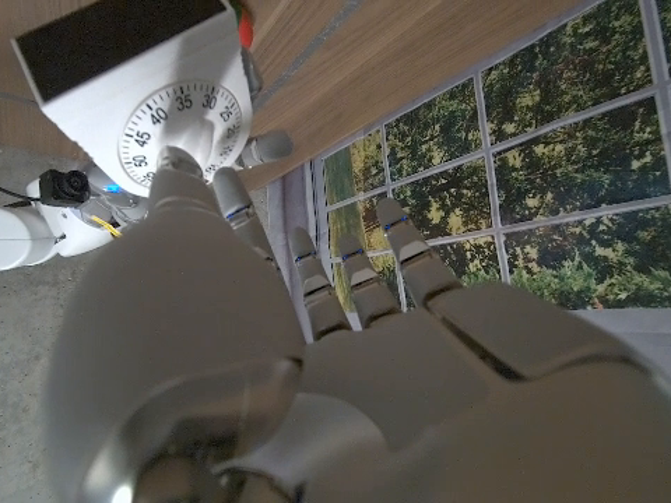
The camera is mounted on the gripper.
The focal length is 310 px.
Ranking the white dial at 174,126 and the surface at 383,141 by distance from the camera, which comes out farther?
The farther one is the surface at 383,141.
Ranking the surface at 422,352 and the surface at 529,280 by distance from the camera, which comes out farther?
The farther one is the surface at 529,280.
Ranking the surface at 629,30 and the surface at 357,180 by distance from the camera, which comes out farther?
The farther one is the surface at 357,180.
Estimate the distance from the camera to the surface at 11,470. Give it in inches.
About 22.6in from the camera.
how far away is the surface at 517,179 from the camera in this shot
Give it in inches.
Somewhere near 21.7in.
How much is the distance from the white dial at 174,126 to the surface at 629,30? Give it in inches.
About 23.8in apart.
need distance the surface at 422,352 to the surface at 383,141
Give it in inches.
27.9in or so.
